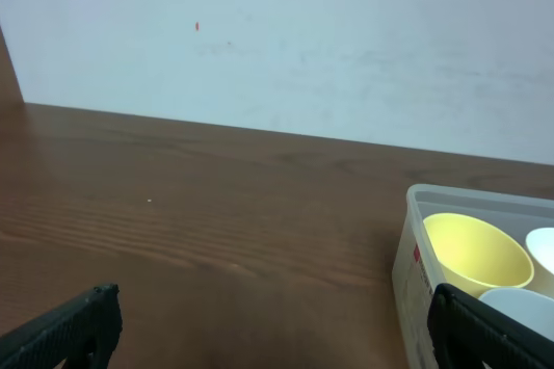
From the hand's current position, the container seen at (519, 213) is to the right.
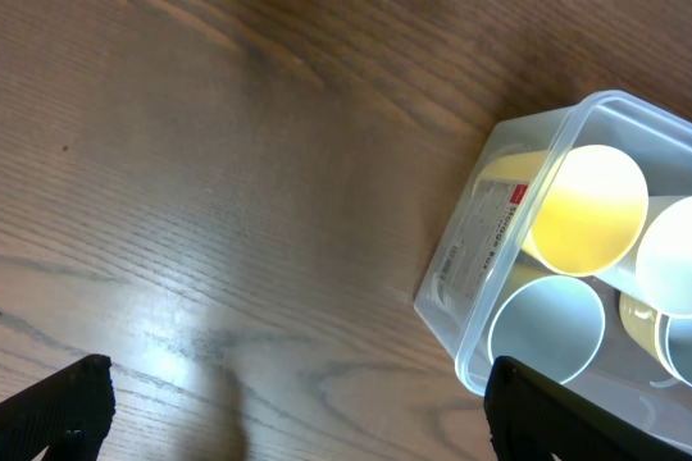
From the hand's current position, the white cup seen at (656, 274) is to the right.
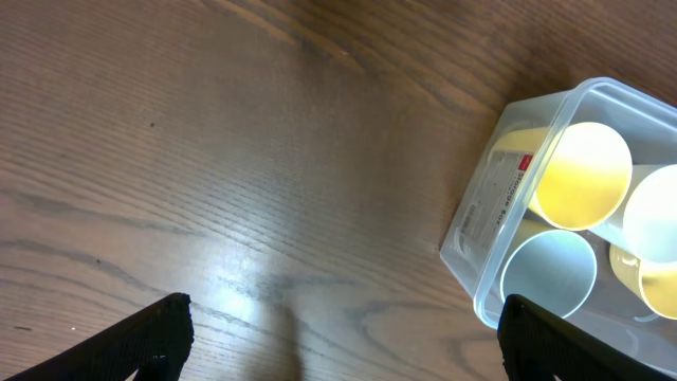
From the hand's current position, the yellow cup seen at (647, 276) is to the right.
